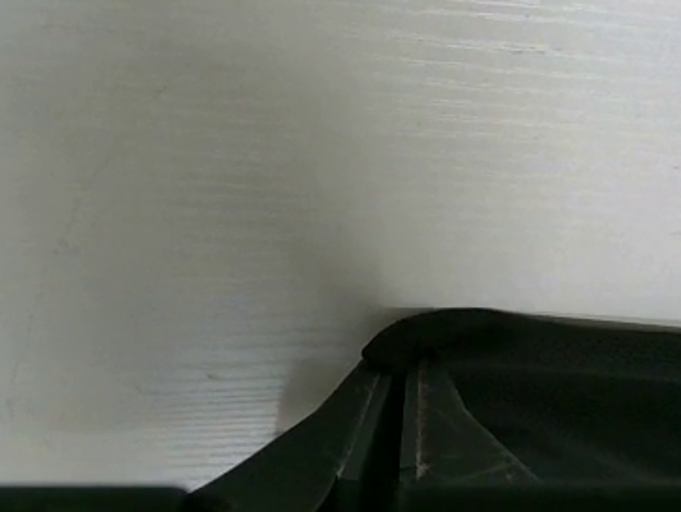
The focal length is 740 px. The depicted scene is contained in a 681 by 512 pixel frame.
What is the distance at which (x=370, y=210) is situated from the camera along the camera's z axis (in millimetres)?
122

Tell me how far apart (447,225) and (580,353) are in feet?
0.14

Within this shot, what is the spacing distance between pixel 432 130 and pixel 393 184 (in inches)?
0.45

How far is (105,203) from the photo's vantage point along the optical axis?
11.9 cm

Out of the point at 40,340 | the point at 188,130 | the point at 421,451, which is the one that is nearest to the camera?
the point at 421,451

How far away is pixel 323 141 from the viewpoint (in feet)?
0.37

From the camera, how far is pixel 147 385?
0.485 ft

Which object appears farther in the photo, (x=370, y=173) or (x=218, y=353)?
(x=218, y=353)

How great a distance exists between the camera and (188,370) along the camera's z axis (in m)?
0.14

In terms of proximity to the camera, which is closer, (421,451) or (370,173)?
(421,451)

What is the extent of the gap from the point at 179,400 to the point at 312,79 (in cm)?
7.6

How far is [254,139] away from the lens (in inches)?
4.43

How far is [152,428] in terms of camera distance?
15.7cm

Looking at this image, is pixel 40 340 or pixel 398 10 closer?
pixel 398 10

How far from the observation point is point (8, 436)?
0.16 meters

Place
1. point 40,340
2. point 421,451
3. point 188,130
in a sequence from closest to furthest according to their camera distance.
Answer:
point 421,451 → point 188,130 → point 40,340

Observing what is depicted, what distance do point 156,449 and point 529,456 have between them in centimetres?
8.1

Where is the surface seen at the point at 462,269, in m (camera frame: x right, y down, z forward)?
(0.022, 0.002, 0.132)

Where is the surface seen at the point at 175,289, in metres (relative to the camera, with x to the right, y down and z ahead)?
(-0.028, 0.006, 0.132)

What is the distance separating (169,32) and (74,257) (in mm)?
44

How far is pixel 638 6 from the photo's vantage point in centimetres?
10.1

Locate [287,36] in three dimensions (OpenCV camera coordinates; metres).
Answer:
(-0.007, -0.030, 0.102)
